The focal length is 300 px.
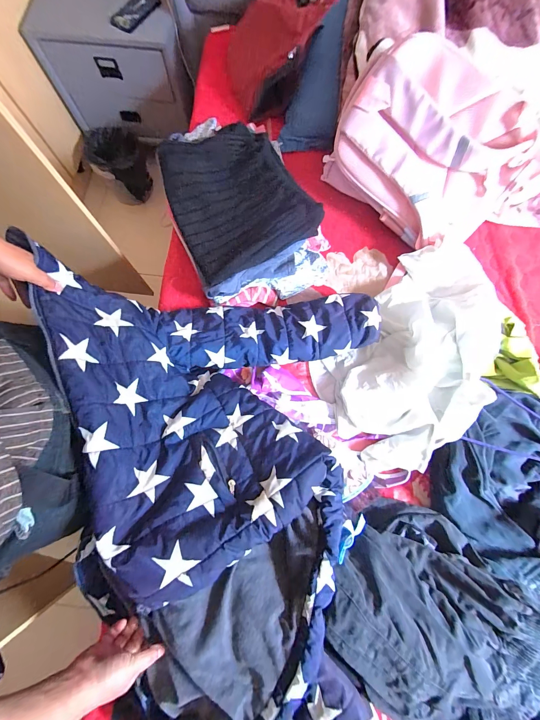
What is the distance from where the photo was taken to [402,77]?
0.610 m

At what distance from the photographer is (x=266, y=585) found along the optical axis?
1.460 feet

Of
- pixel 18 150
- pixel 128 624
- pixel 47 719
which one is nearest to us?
pixel 47 719

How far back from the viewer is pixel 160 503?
16.77 inches

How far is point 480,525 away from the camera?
0.572 m

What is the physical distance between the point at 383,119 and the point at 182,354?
66.1 centimetres

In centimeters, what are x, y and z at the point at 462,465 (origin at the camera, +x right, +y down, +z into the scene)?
(36.7, 20.1, 57.0)

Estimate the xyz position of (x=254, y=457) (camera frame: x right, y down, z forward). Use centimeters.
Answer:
(-2.5, 15.5, 47.8)

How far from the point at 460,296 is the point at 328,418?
0.417 meters

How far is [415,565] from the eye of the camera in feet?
1.691

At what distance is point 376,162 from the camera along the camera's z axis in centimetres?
67.0

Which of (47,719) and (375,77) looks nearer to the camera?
(47,719)

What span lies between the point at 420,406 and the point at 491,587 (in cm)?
30.1

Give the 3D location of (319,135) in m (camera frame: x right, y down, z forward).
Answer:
(0.135, -0.613, 0.813)

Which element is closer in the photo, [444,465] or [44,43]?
[444,465]

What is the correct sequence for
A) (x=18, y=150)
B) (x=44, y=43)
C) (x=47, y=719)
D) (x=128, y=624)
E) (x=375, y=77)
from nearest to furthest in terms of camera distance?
(x=47, y=719), (x=128, y=624), (x=18, y=150), (x=375, y=77), (x=44, y=43)

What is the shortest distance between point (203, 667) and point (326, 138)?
3.672 feet

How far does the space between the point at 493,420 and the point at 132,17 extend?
4.864 ft

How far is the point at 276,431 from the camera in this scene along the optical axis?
0.501 metres

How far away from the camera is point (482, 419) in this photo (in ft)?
1.887

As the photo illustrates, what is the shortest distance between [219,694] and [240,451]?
30.9 cm

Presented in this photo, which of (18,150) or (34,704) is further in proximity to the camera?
(18,150)

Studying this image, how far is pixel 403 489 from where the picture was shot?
0.622m
